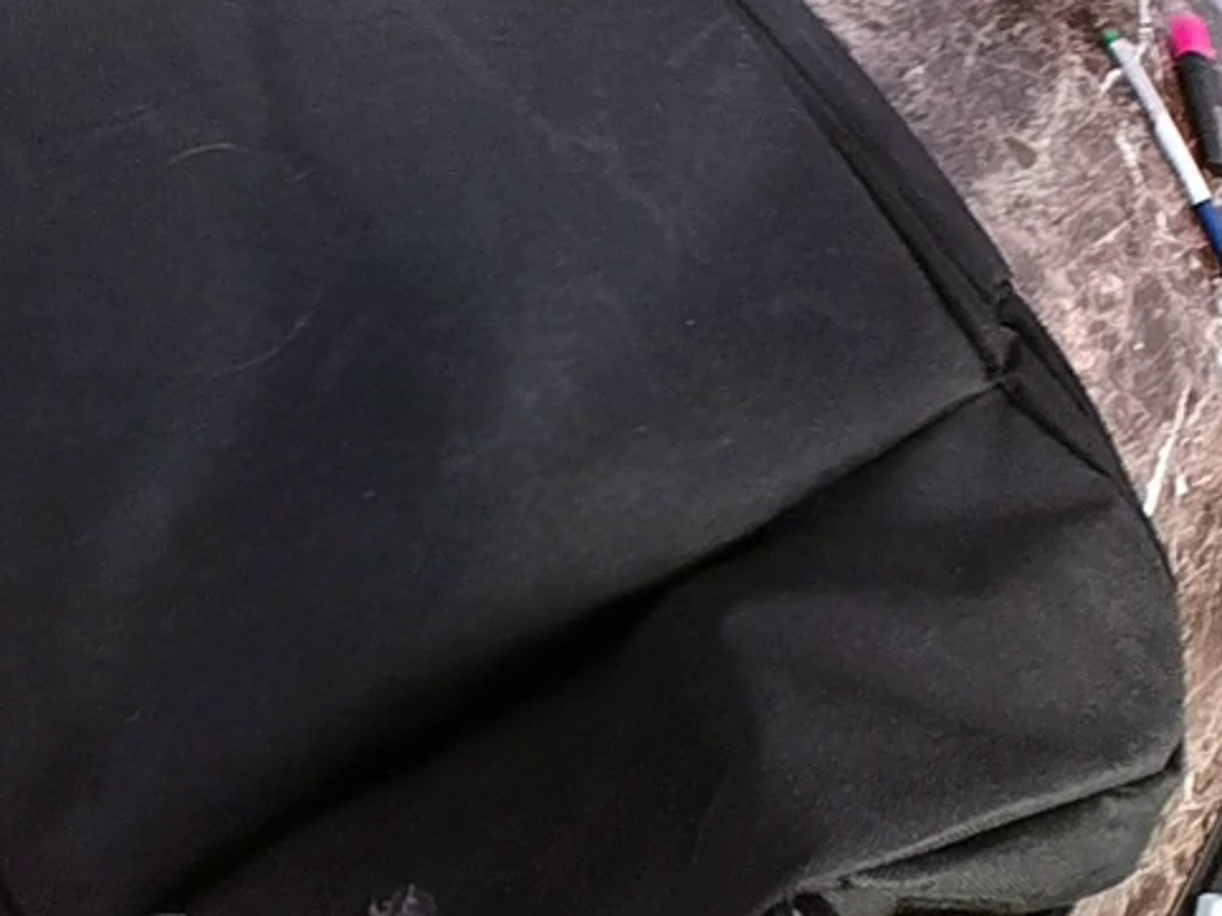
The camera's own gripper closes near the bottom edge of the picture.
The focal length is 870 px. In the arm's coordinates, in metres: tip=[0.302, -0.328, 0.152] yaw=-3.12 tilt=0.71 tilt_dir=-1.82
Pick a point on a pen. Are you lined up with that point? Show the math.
Pen: at (1170, 140)
Where the gripper would land if it went straight down: (536, 853)
Gap right in the picture ≈ 0.326 m
Gap up in the picture ≈ 0.263 m
Picture right, in the arm's axes = (cos(yaw), sin(yaw)) = (cos(-3.12), sin(-3.12)) = (-1.000, -0.022)
Picture up, in the arm's axes = (-sin(yaw), cos(yaw)) = (0.022, -1.000)
Move = gap right × picture right + gap up × picture up = 0.326 × (-1.000, -0.022) + 0.263 × (0.022, -1.000) = (-0.320, -0.270) m
Target = tip + move = (0.302, -0.328) + (-0.320, -0.270) = (-0.018, -0.598) m
Length of the move = √((-0.320)² + (-0.270)²) = 0.419 m
Lined up (within 0.02 m)? 0.419 ≥ 0.02, so no
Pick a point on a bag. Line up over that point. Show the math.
Bag: at (428, 423)
Where the gripper would land if it went straight down: (536, 853)
Gap right in the picture ≈ -0.017 m
Gap up in the picture ≈ 0.079 m
Picture right, in the arm's axes = (cos(yaw), sin(yaw)) = (cos(-3.12), sin(-3.12)) = (-1.000, -0.022)
Picture up, in the arm's axes = (-sin(yaw), cos(yaw)) = (0.022, -1.000)
Move = gap right × picture right + gap up × picture up = -0.017 × (-1.000, -0.022) + 0.079 × (0.022, -1.000) = (0.019, -0.079) m
Target = tip + move = (0.302, -0.328) + (0.019, -0.079) = (0.321, -0.407) m
Length of the move = √(0.019² + (-0.079)²) = 0.081 m
Lined up already (within 0.02 m)? 0.081 ≥ 0.02, so no
